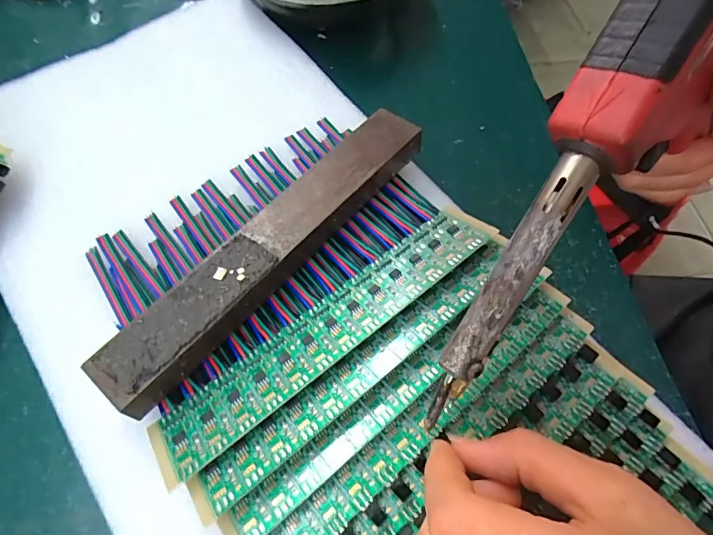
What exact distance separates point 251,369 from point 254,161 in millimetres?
118

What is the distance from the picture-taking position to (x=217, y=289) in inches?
7.33

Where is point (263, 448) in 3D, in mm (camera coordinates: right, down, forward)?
(-34, 67, 163)

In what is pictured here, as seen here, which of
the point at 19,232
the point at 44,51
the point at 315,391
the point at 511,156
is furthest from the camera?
the point at 44,51

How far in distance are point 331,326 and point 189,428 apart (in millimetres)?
67

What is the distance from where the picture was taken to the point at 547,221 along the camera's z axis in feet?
0.480

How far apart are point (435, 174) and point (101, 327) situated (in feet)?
0.634

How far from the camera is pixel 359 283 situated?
20.1 cm

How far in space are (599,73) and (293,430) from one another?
6.32 inches

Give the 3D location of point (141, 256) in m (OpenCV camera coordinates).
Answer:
(-0.105, -0.005, 0.216)

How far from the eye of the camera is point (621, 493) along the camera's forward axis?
5.19 inches

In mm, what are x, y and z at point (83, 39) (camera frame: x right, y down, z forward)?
(-193, -161, 314)

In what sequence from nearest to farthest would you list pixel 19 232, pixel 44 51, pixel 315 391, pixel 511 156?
pixel 315 391 < pixel 19 232 < pixel 511 156 < pixel 44 51

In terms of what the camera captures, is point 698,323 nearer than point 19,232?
No

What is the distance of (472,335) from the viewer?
15.0 cm

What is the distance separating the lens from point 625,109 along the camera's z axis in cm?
13.5

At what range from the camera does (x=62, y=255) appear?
222mm

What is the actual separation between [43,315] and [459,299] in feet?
0.627

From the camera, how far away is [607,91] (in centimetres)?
13.7

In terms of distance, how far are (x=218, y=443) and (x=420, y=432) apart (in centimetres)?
7.6

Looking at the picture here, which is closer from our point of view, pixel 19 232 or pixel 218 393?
pixel 218 393

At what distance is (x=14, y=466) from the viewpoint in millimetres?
189

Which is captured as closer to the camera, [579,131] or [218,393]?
[579,131]
